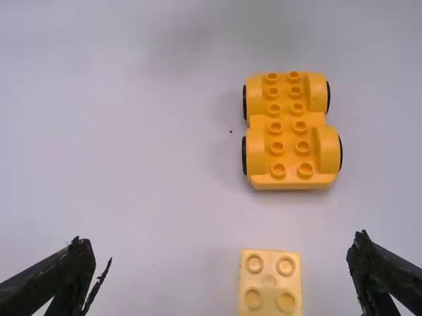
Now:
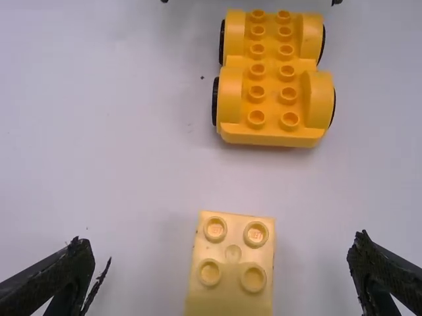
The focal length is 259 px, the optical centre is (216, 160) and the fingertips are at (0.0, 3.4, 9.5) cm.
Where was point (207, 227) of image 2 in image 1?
[248, 262]
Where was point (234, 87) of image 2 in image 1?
[258, 146]
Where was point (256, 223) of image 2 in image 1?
[285, 257]
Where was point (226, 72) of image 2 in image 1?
[251, 133]
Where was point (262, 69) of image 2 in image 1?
[279, 126]
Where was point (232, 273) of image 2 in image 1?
[270, 298]
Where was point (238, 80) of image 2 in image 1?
[261, 140]
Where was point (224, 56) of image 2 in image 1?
[248, 116]
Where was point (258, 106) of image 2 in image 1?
[279, 159]
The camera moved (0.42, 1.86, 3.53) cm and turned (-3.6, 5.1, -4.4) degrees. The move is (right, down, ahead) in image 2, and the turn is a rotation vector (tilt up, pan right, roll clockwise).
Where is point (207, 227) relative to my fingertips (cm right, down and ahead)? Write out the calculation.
In image 1: (248, 262)
Lens distortion: small
With the camera's turn undone = (248, 262) rotated by (3.6, -5.1, 4.4) degrees = (217, 244)
Disparity in y = 244 − 227 = 17 px
Pixels from centre = 244 − 160 = 84 px
Depth = (focal length × move down − pixels from centre × move ahead) / disparity = (259 × 1.86 − 84 × 3.53) / 17 = (481.74 − 296.52) / 17 = 185.22 / 17 = 10.9 cm
Right of the camera = (x − centre x) × depth / focal length = (207 − 216) × 10.9 / 259 = -0.4 cm
Down from the camera = (y − centre y) × depth / focal length = (227 − 160) × 10.9 / 259 = 2.8 cm
Offset = (right, down, depth) − fingertips = (-0.4, 2.8, 10.9) − (0.0, 3.4, 9.5) = (-0.4, -0.6, 1.4) cm
Would the fingertips close on that exact spot? no
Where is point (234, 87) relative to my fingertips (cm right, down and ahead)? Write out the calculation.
In image 1: (258, 146)
Lens distortion: small
With the camera's turn undone = (258, 146) rotated by (3.6, -5.1, 4.4) degrees = (236, 132)
Disparity in y = 132 − 87 = 45 px
Pixels from centre = 132 − 160 = -28 px
Depth = (focal length × move down − pixels from centre × move ahead) / disparity = (259 × 1.86 − (-28) × 3.53) / 45 = (481.74 − (-98.84)) / 45 = 580.58 / 45 = 12.9 cm
Right of the camera = (x − centre x) × depth / focal length = (234 − 216) × 12.9 / 259 = 0.9 cm
Down from the camera = (y − centre y) × depth / focal length = (87 − 160) × 12.9 / 259 = -3.6 cm
Offset = (right, down, depth) − fingertips = (0.9, -3.6, 12.9) − (0.0, 3.4, 9.5) = (0.9, -7.0, 3.4) cm
Would the fingertips close on that exact spot? no
